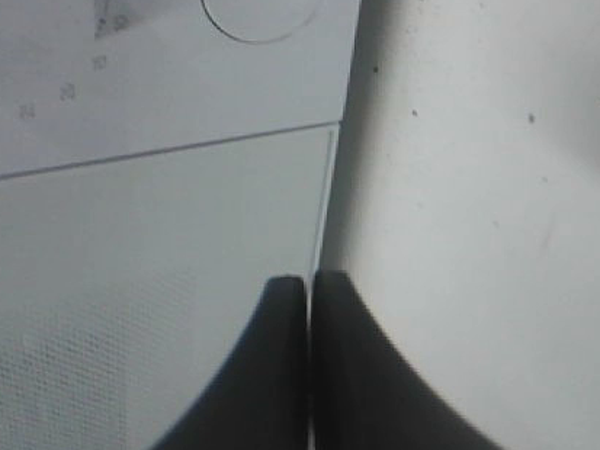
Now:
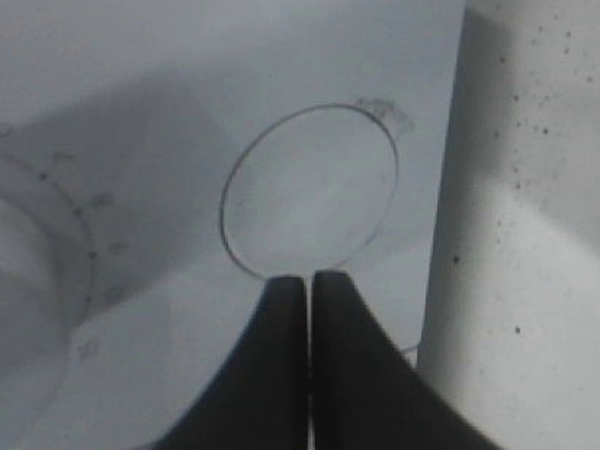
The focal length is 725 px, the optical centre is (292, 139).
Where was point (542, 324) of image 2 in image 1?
[430, 98]
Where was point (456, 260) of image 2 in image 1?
[376, 70]
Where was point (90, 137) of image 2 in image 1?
out of view
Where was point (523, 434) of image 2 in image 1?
[412, 188]
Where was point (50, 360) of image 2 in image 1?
[78, 37]
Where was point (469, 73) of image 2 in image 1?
out of view
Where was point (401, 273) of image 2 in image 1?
[330, 57]
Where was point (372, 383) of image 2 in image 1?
on the gripper
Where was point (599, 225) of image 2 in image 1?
[470, 10]
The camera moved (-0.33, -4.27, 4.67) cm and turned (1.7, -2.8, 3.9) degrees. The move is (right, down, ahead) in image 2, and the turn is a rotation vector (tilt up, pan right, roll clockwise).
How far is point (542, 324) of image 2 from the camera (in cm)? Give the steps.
Match in image 1: (430, 98)
Lens distortion: small
Corrected for the turn = (430, 98) rotated by (-1.7, 2.8, -3.9) degrees = (464, 109)
Disparity in y = 109 − 324 = -215 px
Pixels from centre = 109 − 139 = -30 px
Depth = (focal length × move down − pixels from centre × move ahead) / disparity = (725 × (-4.27) − (-30) × 4.67) / (-215) = (-3095.75 − (-140.1)) / (-215) = -2955.65 / (-215) = 13.7 cm
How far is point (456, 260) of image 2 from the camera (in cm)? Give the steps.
Match in image 1: (376, 70)
Lens distortion: small
Corrected for the turn = (376, 70) rotated by (-1.7, 2.8, -3.9) degrees = (408, 84)
Disparity in y = 84 − 260 = -176 px
Pixels from centre = 84 − 139 = -55 px
Depth = (focal length × move down − pixels from centre × move ahead) / disparity = (725 × (-4.27) − (-55) × 4.67) / (-176) = (-3095.75 − (-256.85)) / (-176) = -2838.9 / (-176) = 16.1 cm
